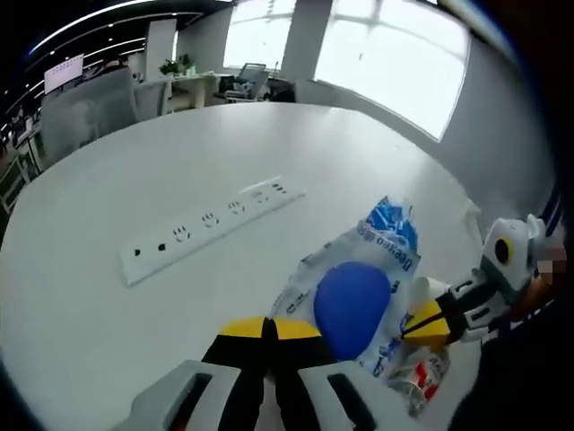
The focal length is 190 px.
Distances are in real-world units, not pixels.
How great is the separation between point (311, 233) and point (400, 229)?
15.1 cm

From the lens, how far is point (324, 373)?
5.3 centimetres

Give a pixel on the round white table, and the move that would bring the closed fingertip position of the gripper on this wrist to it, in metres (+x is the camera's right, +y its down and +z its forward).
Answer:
[134,171], offset (-0.282, -0.160, 0.159)

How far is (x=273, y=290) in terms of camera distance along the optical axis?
0.187 meters

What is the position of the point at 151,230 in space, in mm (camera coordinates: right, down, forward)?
(-169, 4, 209)

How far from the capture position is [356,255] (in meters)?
0.224

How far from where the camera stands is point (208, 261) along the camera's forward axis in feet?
0.651

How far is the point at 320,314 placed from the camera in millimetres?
163

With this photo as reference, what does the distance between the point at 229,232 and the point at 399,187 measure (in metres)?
0.397

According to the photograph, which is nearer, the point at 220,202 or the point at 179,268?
the point at 179,268

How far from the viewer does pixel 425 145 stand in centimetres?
132.0

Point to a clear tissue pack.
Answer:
[354,310]

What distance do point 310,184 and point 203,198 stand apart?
0.176 m

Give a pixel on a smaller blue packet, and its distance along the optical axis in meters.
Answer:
(391, 218), 0.276 meters

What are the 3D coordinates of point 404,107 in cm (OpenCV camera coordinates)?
(125.5, -120.6, 132.7)

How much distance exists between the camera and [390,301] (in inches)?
6.98

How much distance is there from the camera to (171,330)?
0.470 ft

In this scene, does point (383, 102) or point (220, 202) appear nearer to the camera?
point (220, 202)

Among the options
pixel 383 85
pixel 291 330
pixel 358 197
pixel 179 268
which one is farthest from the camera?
pixel 383 85

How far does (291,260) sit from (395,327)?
140mm

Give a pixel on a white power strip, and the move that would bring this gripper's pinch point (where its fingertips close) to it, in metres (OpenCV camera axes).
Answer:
[211, 224], offset (-0.084, -0.053, 0.106)
